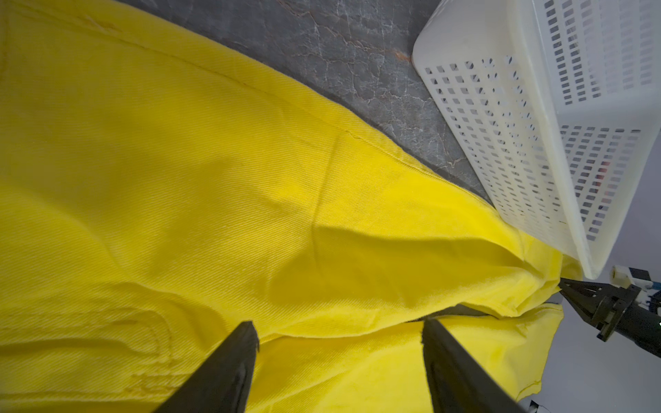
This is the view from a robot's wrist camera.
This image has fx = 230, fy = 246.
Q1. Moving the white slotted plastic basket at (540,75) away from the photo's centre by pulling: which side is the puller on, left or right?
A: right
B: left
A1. A

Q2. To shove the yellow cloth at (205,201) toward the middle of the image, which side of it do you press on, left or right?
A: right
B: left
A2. B

